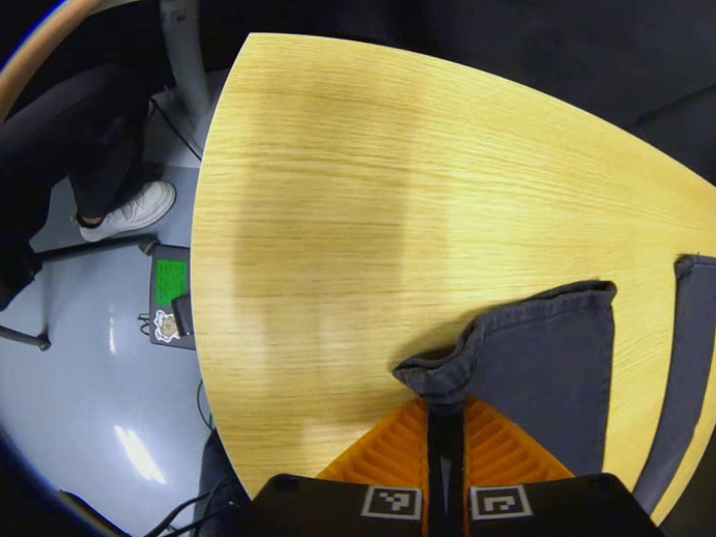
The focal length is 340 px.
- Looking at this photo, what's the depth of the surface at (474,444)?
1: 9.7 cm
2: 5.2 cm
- 1
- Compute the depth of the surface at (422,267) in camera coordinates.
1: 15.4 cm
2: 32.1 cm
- 1
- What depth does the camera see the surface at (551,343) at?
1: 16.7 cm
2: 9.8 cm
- 1
